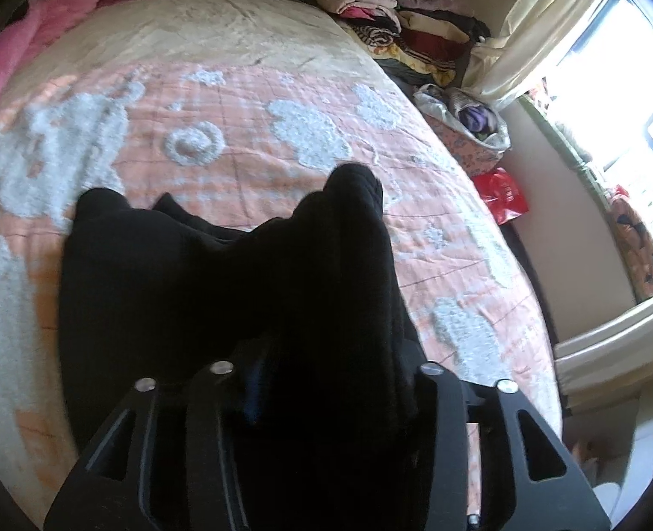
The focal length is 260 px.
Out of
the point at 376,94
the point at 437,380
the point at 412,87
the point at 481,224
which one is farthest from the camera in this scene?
the point at 412,87

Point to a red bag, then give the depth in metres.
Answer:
(502, 196), 1.118 metres

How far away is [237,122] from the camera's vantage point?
0.247 metres

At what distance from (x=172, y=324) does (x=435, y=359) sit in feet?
0.649

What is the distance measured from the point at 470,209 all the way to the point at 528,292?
162 millimetres

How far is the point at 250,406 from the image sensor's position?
0.065 metres

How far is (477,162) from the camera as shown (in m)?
1.078

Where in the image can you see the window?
[617, 89]

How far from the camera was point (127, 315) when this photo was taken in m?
0.108

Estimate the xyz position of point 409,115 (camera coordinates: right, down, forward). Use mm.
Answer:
(159, -286, 431)

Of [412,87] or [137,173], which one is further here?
[412,87]

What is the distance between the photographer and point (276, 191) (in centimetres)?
22.0

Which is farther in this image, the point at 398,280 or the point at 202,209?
the point at 398,280

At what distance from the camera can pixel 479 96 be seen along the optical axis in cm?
103.6

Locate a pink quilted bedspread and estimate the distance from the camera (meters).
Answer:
(250, 107), 0.271 meters

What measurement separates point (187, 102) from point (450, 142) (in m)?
1.197

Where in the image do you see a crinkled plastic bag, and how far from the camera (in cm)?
(468,115), 100.3 cm

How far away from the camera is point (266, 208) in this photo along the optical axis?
21.0 centimetres

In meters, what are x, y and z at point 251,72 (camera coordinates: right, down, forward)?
(-0.121, -0.309, 0.327)

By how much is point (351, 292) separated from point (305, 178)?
179 mm

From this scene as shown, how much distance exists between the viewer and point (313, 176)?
243 mm
